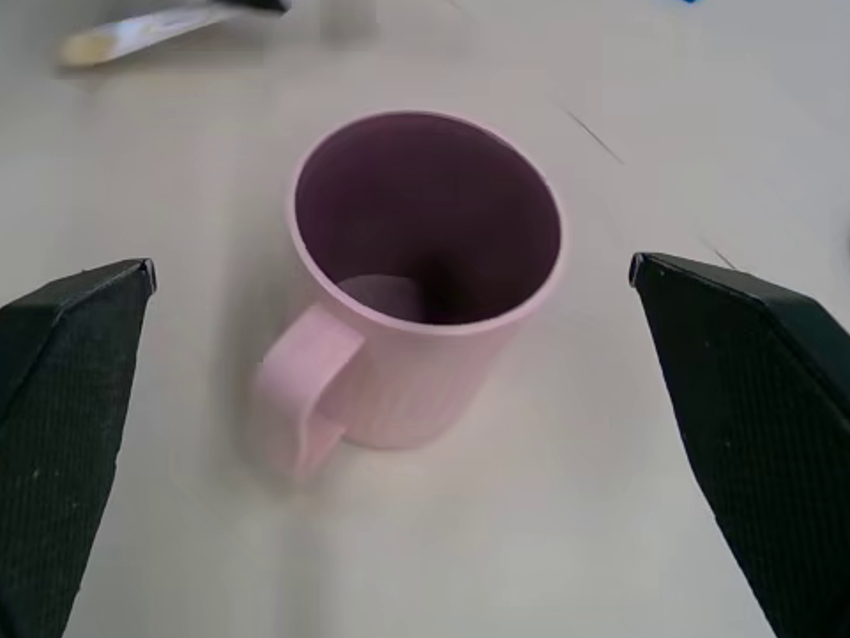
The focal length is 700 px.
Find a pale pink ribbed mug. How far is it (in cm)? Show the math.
Position in the image: (430, 230)
Opposite edges: (385, 448), (447, 118)
Size in pixels = √((447 − 385)² + (448 − 118)²) = 336 px
True size ≈ 11.3 cm
Depth = focal length × true size ÷ size in pixels = 700 × 11.3 ÷ 336 = 23.5 cm
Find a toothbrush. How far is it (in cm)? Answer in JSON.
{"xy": [99, 45], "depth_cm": 33.2}
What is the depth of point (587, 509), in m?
0.240
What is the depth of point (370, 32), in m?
0.385
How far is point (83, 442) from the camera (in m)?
0.077
